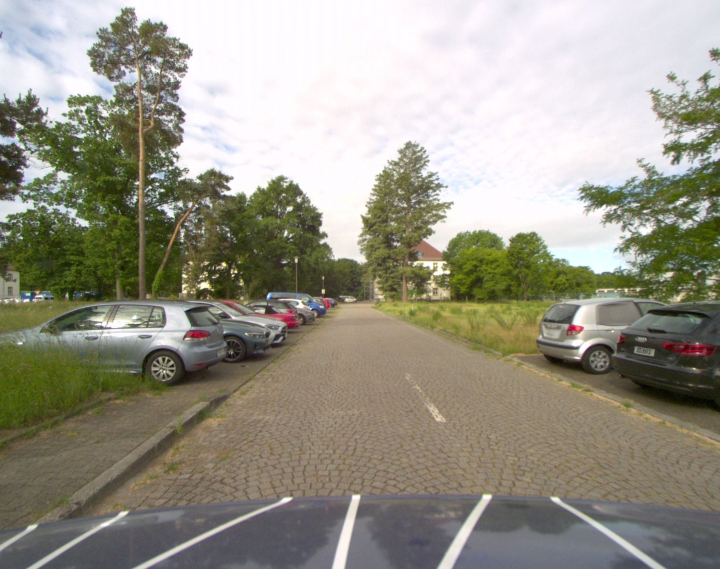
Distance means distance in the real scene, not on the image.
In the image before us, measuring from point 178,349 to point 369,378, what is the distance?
3.65m

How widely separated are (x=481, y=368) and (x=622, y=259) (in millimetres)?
4413

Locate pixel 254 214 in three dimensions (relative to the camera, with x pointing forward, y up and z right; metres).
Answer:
(67.58, 11.93, -18.40)

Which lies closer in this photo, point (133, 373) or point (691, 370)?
point (691, 370)

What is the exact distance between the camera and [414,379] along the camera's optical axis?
781 cm

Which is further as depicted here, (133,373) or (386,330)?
(386,330)

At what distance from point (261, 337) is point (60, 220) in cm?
7829

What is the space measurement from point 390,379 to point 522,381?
2.72 m

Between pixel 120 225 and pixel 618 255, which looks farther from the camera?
pixel 120 225

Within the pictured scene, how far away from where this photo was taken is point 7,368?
4.86m

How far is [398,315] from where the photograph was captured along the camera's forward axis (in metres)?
34.0

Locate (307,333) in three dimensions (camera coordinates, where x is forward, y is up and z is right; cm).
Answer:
(1791, -231, -244)

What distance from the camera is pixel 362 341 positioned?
1456 cm

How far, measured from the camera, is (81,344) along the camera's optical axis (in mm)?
5967

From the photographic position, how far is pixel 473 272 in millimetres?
76669

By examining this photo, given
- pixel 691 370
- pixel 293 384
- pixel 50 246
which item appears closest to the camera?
pixel 691 370

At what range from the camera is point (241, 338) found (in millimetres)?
9167

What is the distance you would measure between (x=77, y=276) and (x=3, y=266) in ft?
61.4

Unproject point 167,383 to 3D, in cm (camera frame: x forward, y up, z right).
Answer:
(648, -169, -328)

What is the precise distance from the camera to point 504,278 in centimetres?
6176

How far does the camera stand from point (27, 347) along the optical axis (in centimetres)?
544

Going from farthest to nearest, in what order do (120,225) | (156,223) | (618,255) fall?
(156,223) > (120,225) > (618,255)

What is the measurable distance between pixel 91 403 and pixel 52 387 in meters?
0.50
